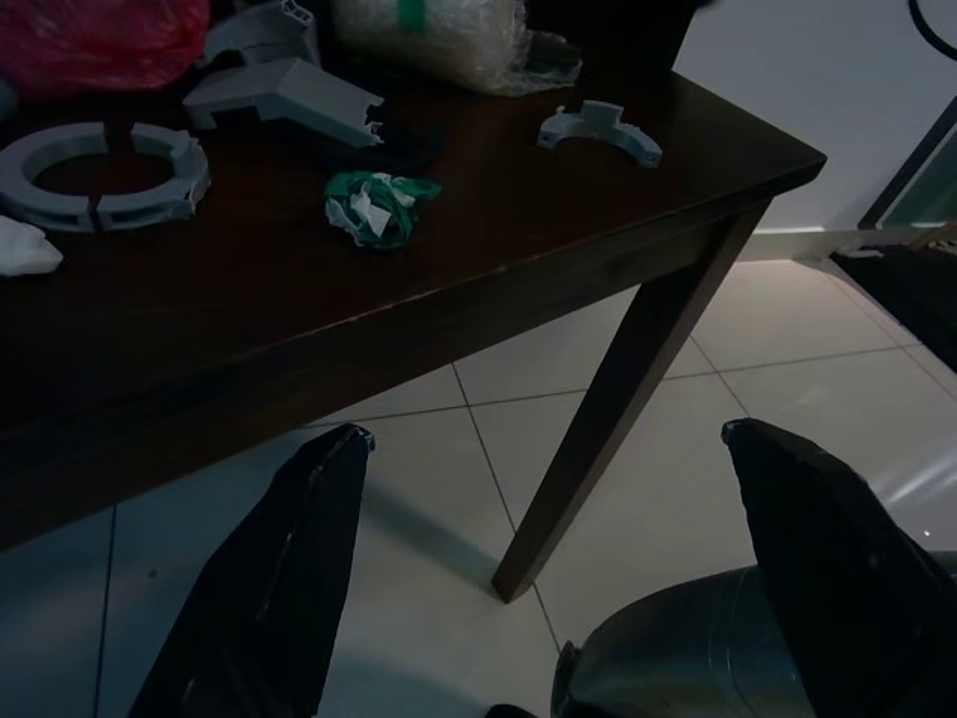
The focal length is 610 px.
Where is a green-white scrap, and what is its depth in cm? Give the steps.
Location: (377, 204)
Endpoints: (323, 201), (417, 218)
Apparent size = sqrt((417 - 323)^2 + (218 - 201)^2) = 96 px
True size ≈ 3.9 cm
Depth = focal length * true size / apparent size = 610 * 3.9 / 96 = 24.8 cm
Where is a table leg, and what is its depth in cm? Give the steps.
Location: (598, 421)
Endpoints: (593, 376), (643, 406)
Apparent size = sqrt((643 - 593)^2 + (406 - 376)^2) = 58 px
True size ≈ 5.4 cm
Depth = focal length * true size / apparent size = 610 * 5.4 / 58 = 56.8 cm
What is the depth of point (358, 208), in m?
0.240
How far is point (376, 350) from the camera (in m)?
0.255
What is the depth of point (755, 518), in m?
0.098
